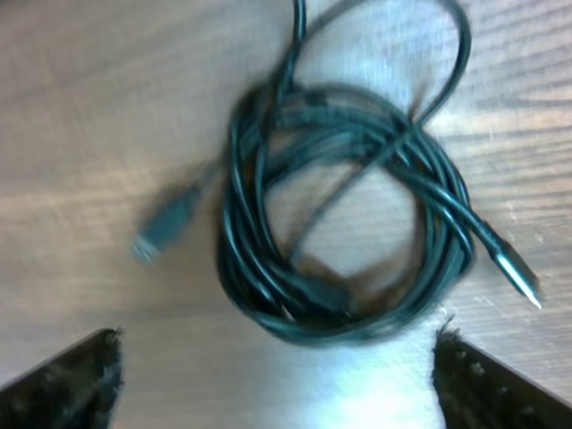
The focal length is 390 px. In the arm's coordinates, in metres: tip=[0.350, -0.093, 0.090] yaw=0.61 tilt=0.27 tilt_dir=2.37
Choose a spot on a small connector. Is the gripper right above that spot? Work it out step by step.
Small connector: at (171, 219)
Going straight down, the gripper lands at: (290, 246)
Offset right in the image ≈ -0.059 m
Offset up in the image ≈ 0.013 m
Image right, in the arm's axes = (cos(yaw), sin(yaw)) = (cos(0.61), sin(0.61)) = (0.820, 0.573)
Image up, in the arm's axes = (-sin(yaw), cos(yaw)) = (-0.573, 0.820)
Move = offset right * image right + offset up * image up = -0.059 * (0.820, 0.573) + 0.013 * (-0.573, 0.820) = (-0.056, -0.023) m
New position = tip + move = (0.350, -0.093) + (-0.056, -0.023) = (0.294, -0.116) m
Length of the move = sqrt((-0.056)^2 + (-0.023)^2) = 0.061 m
Lined up (within 0.02 m)? 0.061 >= 0.02, so no
